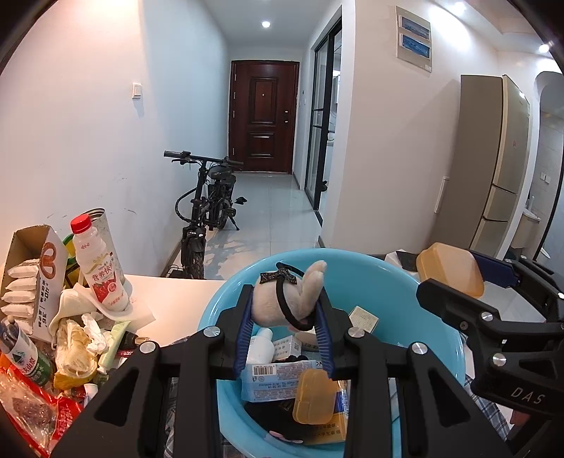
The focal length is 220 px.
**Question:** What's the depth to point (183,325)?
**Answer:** 0.3 m.

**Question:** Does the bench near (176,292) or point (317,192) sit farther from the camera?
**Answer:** Point (317,192).

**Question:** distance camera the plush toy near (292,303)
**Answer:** 0.1 m.

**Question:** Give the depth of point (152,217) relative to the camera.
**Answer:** 1.3 m.

